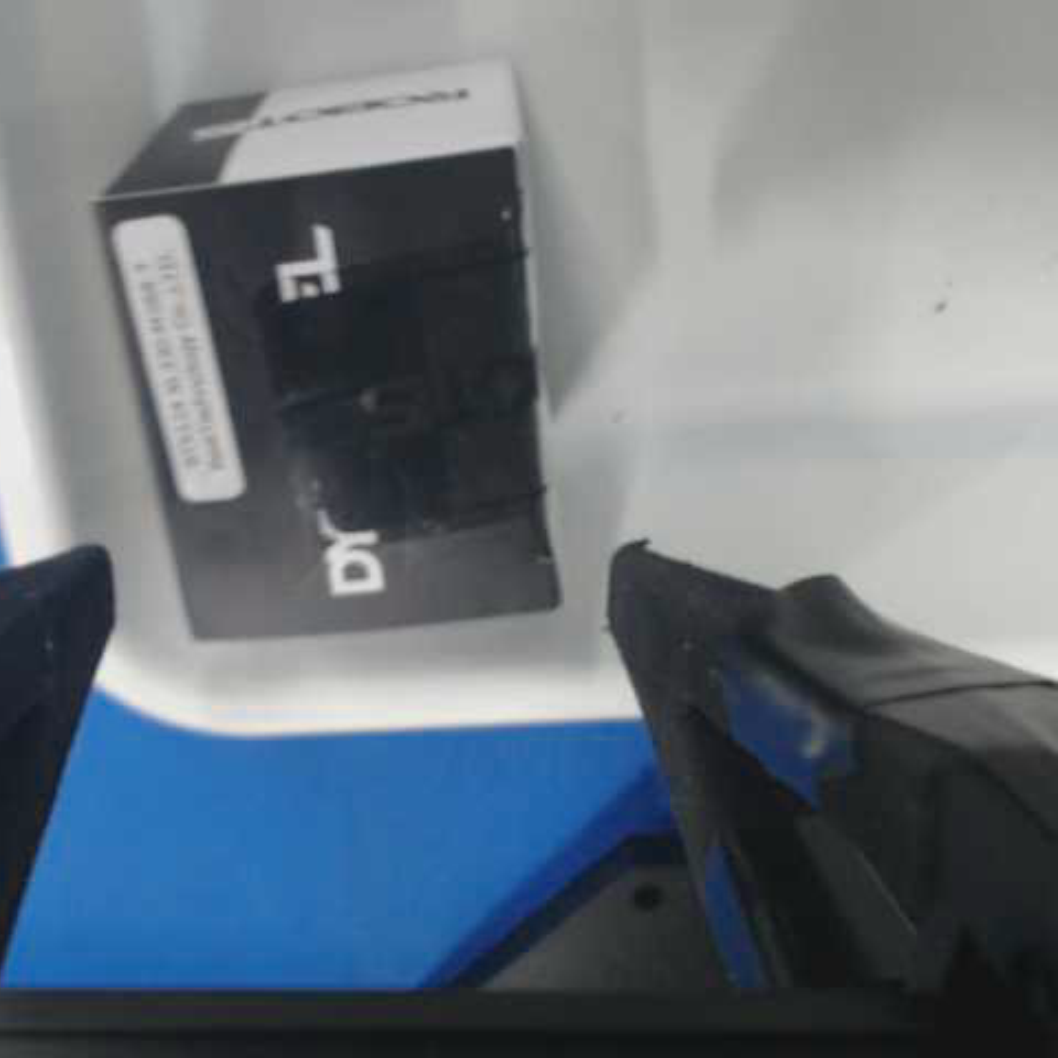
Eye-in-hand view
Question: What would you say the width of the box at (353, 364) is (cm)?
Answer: 4.5 cm

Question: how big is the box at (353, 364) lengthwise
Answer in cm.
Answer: 7.4 cm

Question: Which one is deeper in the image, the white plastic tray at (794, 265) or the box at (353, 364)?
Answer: the white plastic tray

